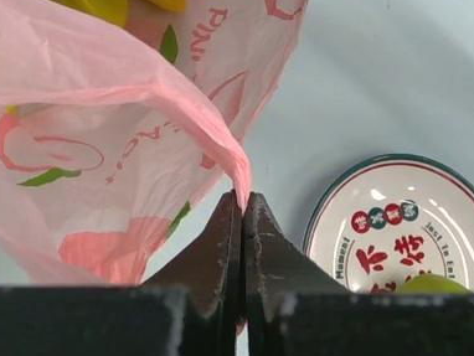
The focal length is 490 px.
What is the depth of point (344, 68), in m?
0.441
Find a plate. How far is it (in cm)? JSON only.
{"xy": [400, 217], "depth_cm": 41.2}
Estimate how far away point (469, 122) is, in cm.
46.6
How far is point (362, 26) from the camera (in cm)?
45.9
